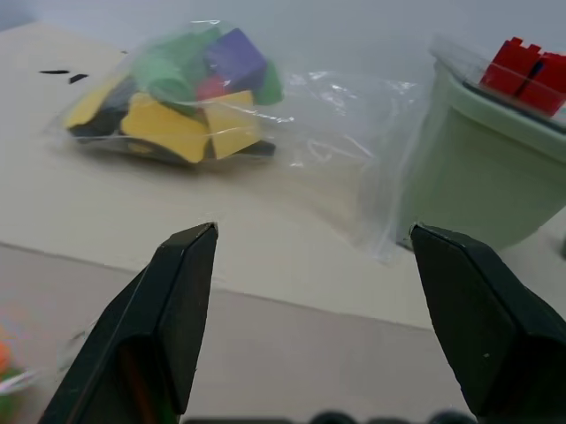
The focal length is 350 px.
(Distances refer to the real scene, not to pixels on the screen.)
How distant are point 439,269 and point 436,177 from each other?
0.750ft

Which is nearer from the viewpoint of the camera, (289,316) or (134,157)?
(289,316)

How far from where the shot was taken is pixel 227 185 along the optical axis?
12.68 inches

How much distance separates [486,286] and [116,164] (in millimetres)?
291

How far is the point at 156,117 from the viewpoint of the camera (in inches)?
10.79

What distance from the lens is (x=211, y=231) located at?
0.097 m

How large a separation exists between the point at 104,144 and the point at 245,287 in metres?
0.161

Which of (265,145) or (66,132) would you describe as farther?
(265,145)

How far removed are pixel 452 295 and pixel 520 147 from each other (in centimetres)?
23.3

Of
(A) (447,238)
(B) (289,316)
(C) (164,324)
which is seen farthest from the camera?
(B) (289,316)

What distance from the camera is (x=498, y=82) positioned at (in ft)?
1.018

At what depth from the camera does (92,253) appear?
0.216m

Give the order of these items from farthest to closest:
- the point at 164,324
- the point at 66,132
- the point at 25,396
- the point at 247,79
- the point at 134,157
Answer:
the point at 247,79 > the point at 134,157 > the point at 66,132 > the point at 25,396 > the point at 164,324

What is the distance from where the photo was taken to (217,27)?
0.352m

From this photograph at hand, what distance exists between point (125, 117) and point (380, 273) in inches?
9.53

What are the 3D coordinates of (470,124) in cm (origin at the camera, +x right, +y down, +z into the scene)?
(14.0, -6.7, 26.2)

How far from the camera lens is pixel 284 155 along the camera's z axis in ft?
1.197

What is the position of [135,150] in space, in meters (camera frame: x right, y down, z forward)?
(-0.120, -0.051, 0.283)

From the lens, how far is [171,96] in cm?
27.8

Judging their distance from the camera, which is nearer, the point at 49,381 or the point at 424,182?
the point at 49,381

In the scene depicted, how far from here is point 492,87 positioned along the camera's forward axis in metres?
0.314

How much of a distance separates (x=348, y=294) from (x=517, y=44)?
0.259m

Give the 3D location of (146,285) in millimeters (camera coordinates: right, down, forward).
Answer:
(-27, 14, 68)
